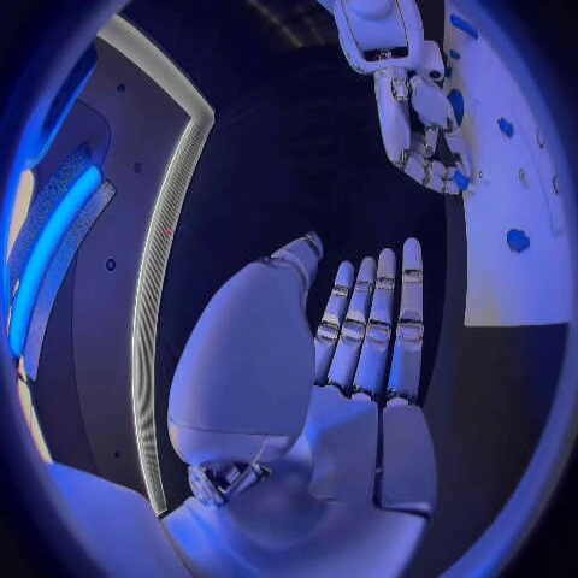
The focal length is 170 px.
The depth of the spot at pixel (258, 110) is 907 millimeters.
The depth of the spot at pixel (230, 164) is 927 millimeters.
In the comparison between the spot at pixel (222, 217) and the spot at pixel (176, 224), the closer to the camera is the spot at pixel (222, 217).
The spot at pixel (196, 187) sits 1073 millimeters from the camera.
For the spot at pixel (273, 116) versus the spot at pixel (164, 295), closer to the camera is the spot at pixel (273, 116).
